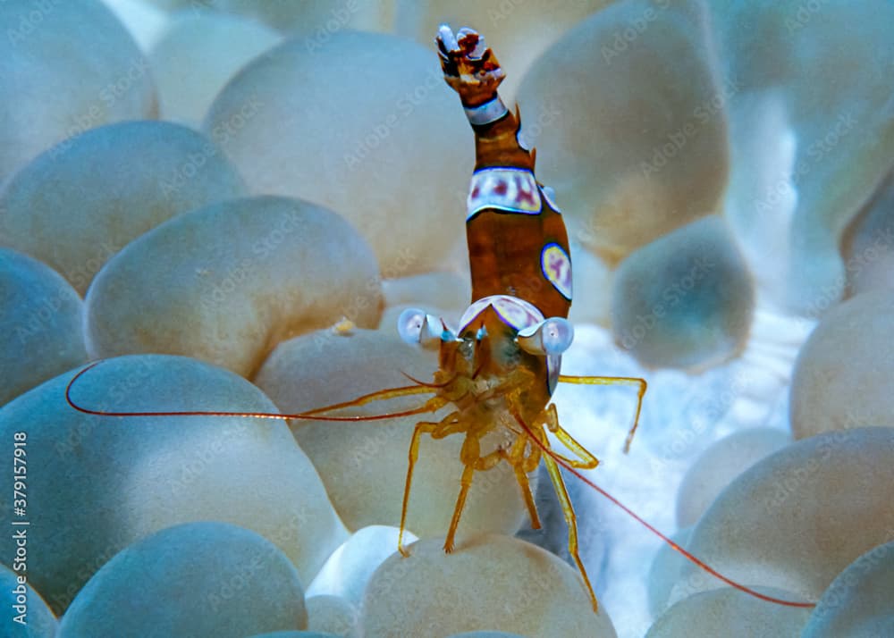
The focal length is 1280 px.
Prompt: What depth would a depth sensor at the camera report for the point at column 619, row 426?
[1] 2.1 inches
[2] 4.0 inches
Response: 1

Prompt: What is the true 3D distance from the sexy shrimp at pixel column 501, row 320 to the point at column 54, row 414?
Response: 0.6 inches

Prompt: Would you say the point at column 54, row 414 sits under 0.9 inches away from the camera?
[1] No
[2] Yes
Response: 1

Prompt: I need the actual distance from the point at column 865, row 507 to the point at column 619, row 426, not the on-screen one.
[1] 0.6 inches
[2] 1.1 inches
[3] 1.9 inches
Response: 1

